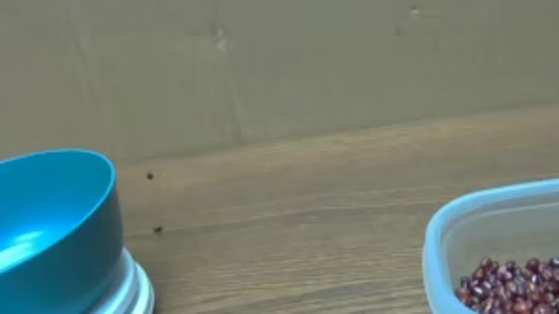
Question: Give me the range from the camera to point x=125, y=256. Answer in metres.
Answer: 0.412 m or so.

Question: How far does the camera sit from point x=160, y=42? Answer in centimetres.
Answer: Roughly 61.5 cm.

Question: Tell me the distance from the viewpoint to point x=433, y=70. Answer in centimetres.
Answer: Looks like 58.6 cm.

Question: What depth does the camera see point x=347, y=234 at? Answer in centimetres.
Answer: Approximately 45.7 cm.

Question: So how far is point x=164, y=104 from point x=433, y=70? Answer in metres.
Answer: Somewhere around 0.276 m.

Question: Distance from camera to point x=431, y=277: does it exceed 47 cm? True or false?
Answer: false

